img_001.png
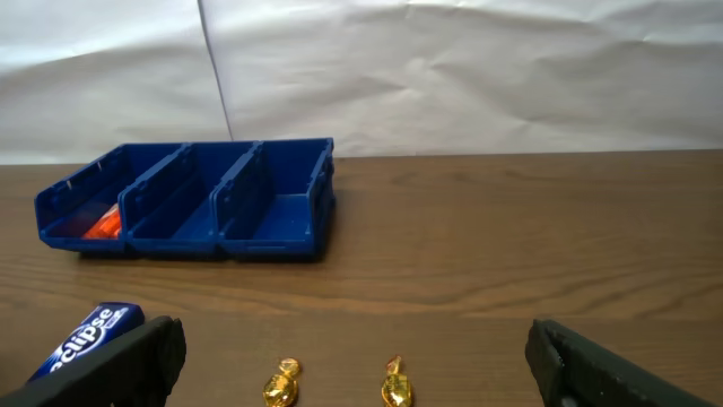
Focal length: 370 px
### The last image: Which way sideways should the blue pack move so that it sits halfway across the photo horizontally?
Right

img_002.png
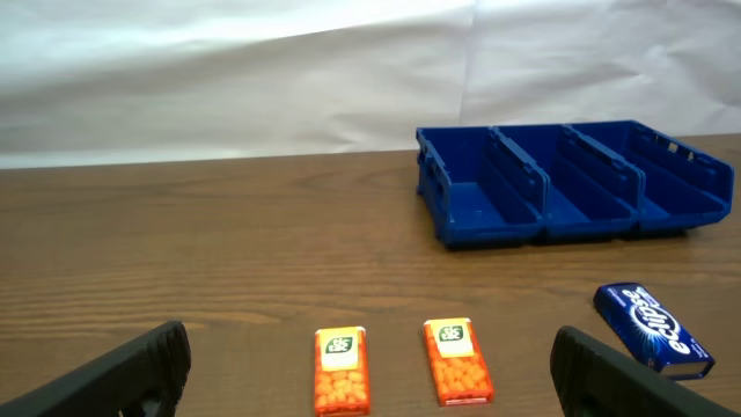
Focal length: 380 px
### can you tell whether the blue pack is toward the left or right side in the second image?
Right

